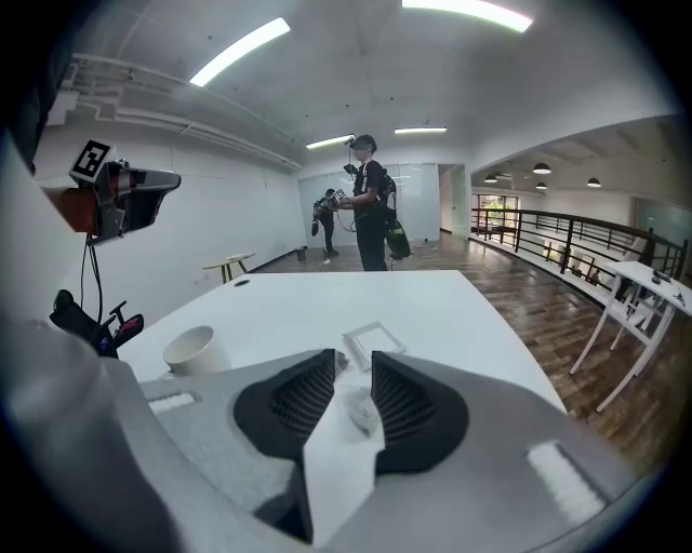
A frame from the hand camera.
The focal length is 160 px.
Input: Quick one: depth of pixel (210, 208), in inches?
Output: 87.3
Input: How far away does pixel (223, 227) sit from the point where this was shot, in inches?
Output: 99.2
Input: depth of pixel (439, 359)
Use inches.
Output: 7.7
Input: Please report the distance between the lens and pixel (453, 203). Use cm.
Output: 435.0
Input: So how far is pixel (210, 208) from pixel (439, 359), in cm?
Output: 352.5
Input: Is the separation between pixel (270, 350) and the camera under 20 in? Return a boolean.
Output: True
